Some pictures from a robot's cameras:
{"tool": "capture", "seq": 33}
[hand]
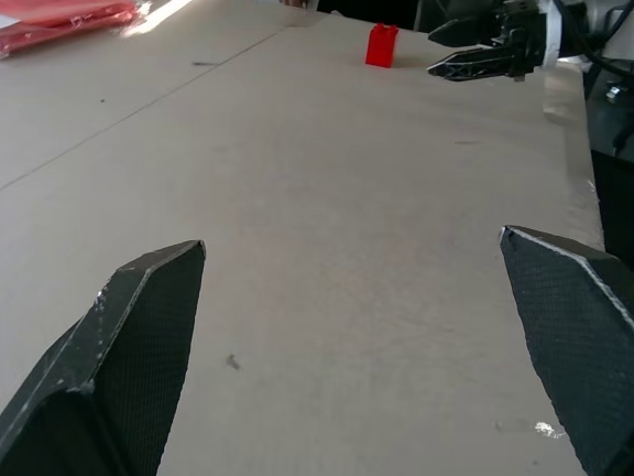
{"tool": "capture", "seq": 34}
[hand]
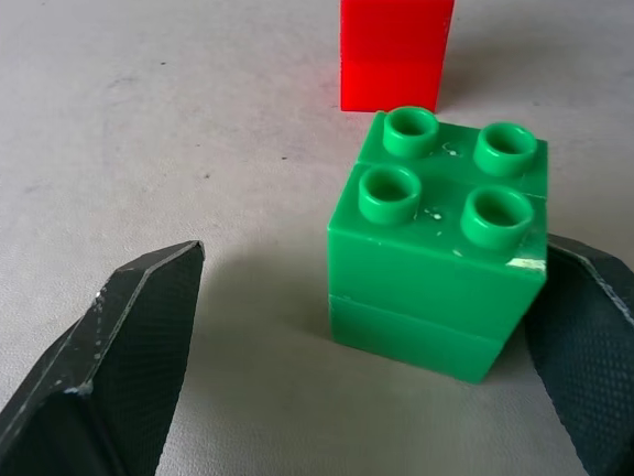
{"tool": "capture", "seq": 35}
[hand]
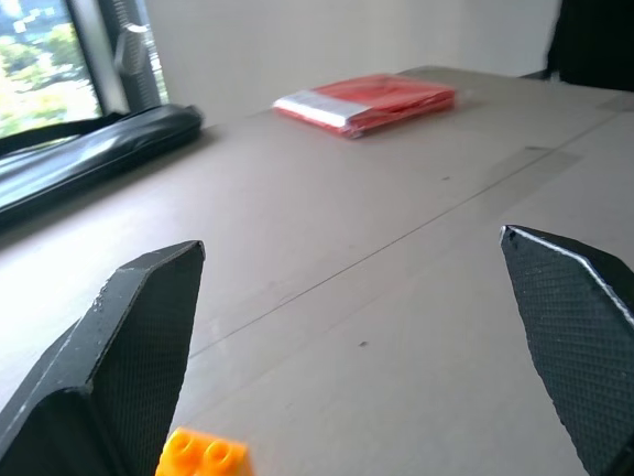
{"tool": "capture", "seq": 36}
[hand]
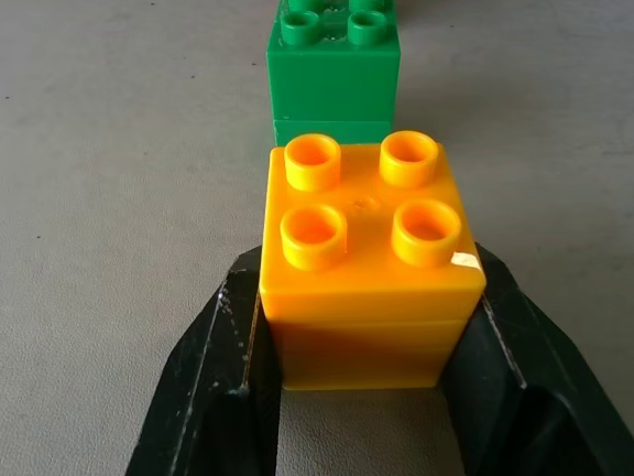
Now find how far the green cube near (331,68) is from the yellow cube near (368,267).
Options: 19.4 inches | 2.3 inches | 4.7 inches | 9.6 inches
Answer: 2.3 inches
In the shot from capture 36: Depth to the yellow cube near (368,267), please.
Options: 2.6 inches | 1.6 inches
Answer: 2.6 inches
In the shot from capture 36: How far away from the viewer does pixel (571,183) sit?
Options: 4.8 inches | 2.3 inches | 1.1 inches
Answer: 4.8 inches
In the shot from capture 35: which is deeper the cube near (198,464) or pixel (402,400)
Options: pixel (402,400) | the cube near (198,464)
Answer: pixel (402,400)
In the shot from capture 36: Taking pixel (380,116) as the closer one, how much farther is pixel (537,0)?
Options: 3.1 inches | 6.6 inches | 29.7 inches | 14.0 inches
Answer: 3.1 inches
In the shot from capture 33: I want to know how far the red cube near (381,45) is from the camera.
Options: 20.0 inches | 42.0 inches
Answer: 20.0 inches
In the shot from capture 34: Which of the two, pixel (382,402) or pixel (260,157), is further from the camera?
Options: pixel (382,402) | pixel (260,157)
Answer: pixel (260,157)
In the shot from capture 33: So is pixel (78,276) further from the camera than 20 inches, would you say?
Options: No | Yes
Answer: No
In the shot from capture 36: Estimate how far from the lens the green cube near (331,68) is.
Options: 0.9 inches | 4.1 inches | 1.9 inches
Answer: 4.1 inches
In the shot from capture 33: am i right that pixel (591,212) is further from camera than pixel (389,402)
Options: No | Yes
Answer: Yes
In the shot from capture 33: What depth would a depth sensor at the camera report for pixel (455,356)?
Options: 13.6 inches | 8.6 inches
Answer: 8.6 inches
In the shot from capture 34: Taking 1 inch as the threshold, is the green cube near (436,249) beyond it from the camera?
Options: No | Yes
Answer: Yes
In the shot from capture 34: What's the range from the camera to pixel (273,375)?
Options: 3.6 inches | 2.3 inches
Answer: 3.6 inches
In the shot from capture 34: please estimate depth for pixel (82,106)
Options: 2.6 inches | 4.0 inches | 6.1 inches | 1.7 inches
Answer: 6.1 inches
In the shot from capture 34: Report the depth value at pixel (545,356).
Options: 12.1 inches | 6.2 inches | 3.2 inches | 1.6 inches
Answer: 3.2 inches
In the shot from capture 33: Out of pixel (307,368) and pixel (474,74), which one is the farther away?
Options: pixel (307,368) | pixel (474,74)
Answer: pixel (474,74)
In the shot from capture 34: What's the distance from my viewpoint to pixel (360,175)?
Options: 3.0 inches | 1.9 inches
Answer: 3.0 inches
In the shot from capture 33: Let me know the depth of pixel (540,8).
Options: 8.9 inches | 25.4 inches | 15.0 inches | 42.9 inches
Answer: 15.0 inches
